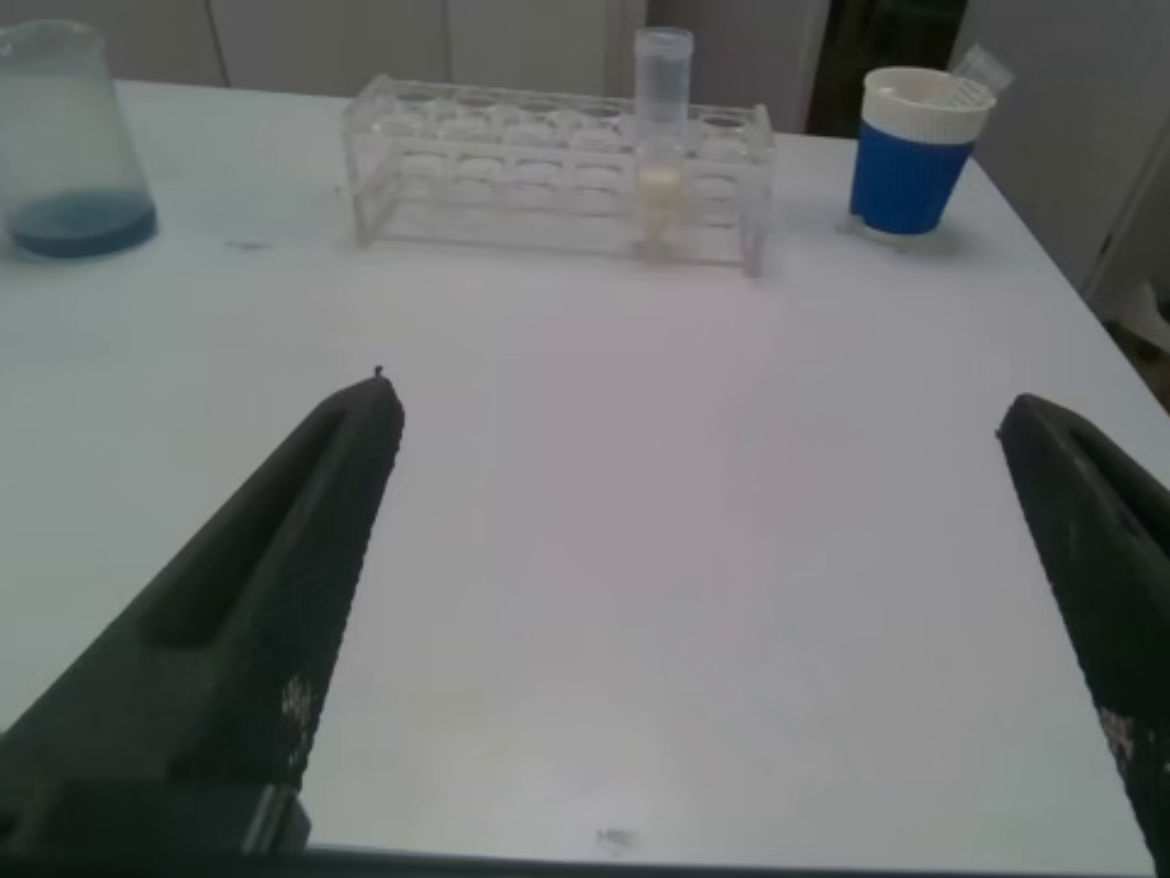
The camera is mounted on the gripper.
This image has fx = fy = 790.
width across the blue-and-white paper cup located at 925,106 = 6.3 cm
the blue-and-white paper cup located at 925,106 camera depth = 44.7 cm
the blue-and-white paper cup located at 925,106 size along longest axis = 9.8 cm
